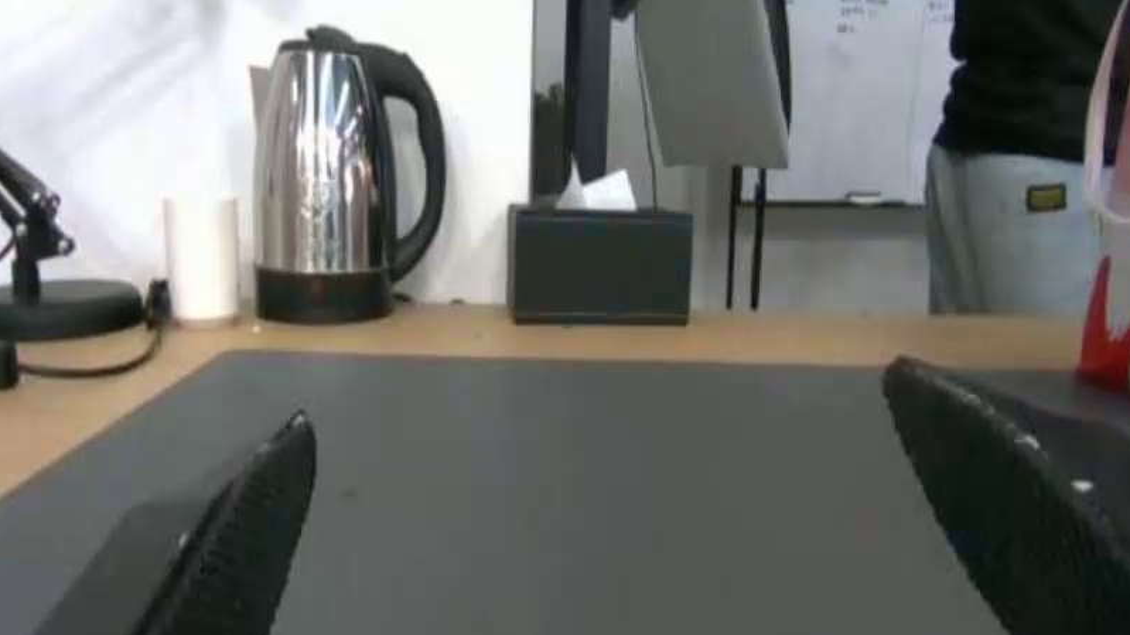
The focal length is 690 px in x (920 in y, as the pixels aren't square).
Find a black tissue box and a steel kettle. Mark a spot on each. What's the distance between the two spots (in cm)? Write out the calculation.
Black tissue box: pixel (583, 265), depth ~ 74.7 cm
Steel kettle: pixel (334, 255), depth ~ 70.3 cm
Gap across the image ~ 25.8 cm
Depth gap = 74.7 - 70.3 = 4.4 cm
Distance = sqrt(gap across the image**2 + depth gap**2) = sqrt(25.8**2 + 4.4**2) = 26.2 cm
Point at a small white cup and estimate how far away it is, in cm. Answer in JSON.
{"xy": [201, 222], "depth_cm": 66.0}
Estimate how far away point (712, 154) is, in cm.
201.9
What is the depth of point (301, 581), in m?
0.263
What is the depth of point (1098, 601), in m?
0.076
